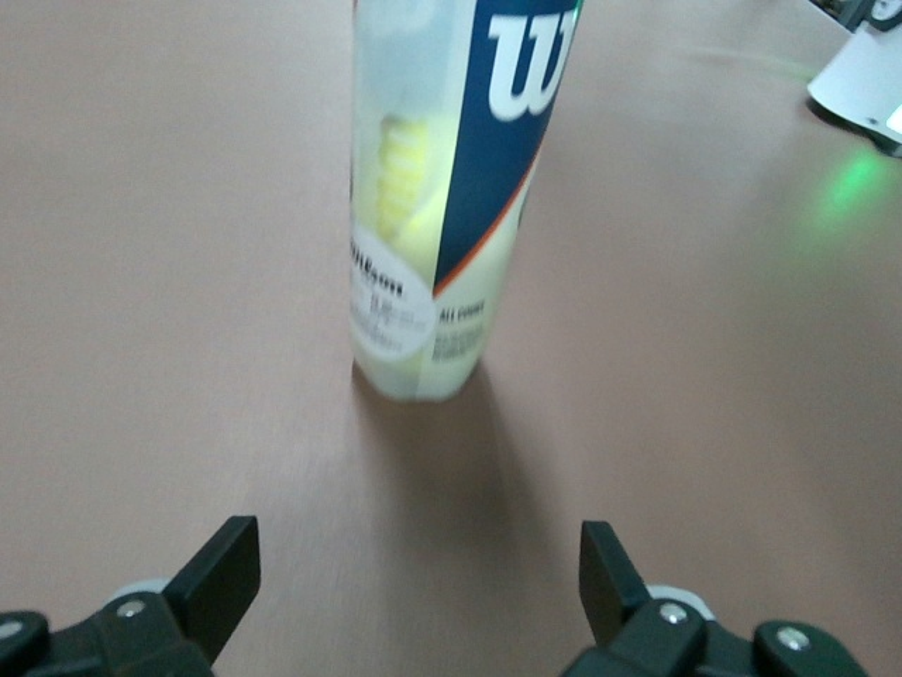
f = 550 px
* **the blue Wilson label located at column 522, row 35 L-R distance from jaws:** 1.2 in right.
